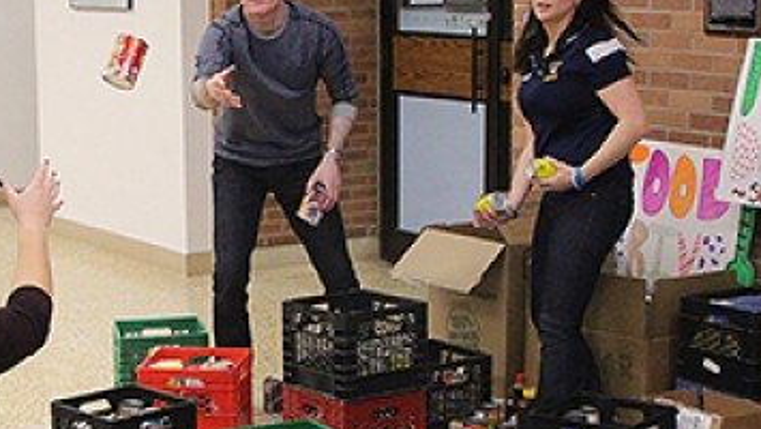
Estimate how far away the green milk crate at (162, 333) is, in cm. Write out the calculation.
Edges: (112, 342), (209, 342)
Physical size ≈ 33.1 cm
Size in the image = 209 - 112 = 97 px
Focal length ≈ 1700 px
Distance from the camera = focal length · physical size / size in the image = 1700 · 33.1 / 97 = 580.1 cm
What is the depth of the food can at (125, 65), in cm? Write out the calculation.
Edges: (136, 35), (115, 89)
Physical size ≈ 28.1 cm
Size in the image = √((136 - 115)² + (89 - 35)²) = 58 px
Distance from the camera = focal length · physical size / size in the image = 1700 · 28.1 / 58 = 823.6 cm
